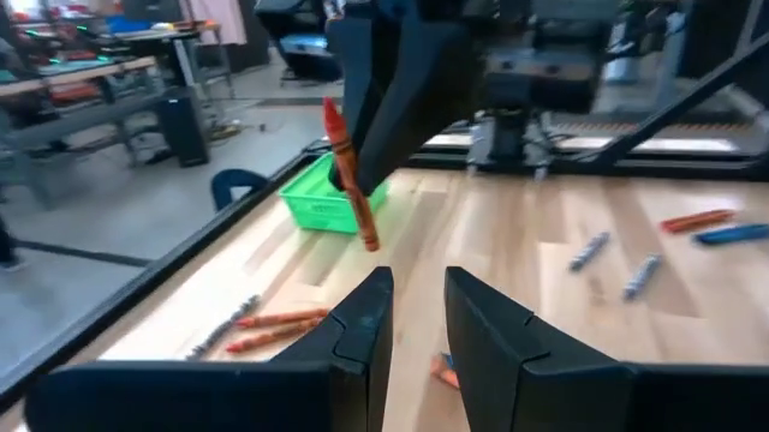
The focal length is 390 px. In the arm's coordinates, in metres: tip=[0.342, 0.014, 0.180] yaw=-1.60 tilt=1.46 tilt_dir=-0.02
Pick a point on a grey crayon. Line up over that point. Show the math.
Grey crayon: at (598, 240)
Going straight down, the gripper lands: below the picture
Gap right in the picture ≈ 0.218 m
Gap up in the picture ≈ 0.301 m
Picture right, in the arm's axes = (cos(yaw), sin(yaw)) = (cos(-1.60), sin(-1.60)) = (-0.029, -1.000)
Picture up, in the arm's axes = (-sin(yaw), cos(yaw)) = (1.000, -0.029)
Move = gap right × picture right + gap up × picture up = 0.218 × (-0.029, -1.000) + 0.301 × (1.000, -0.029) = (0.295, -0.227) m
New position = tip + move = (0.342, 0.014) + (0.295, -0.227) = (0.637, -0.213) m
Distance to move = √(0.295² + (-0.227)²) = 0.372 m
Lined up to begin with (within 0.02 m)? 0.372 ≥ 0.02, so no
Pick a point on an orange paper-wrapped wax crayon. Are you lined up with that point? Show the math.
Orange paper-wrapped wax crayon: at (345, 161)
Going straight down, the gripper lands: below the picture
Gap right in the picture ≈ -0.027 m
Gap up in the picture ≈ 0.068 m
Picture right, in the arm's axes = (cos(yaw), sin(yaw)) = (cos(-1.60), sin(-1.60)) = (-0.029, -1.000)
Picture up, in the arm's axes = (-sin(yaw), cos(yaw)) = (1.000, -0.029)
Move = gap right × picture right + gap up × picture up = -0.027 × (-0.029, -1.000) + 0.068 × (1.000, -0.029) = (0.069, 0.025) m
New position = tip + move = (0.342, 0.014) + (0.069, 0.025) = (0.411, 0.039) m
Distance to move = √(0.069² + 0.025²) = 0.073 m
Lined up (within 0.02 m)? 0.073 ≥ 0.02, so no
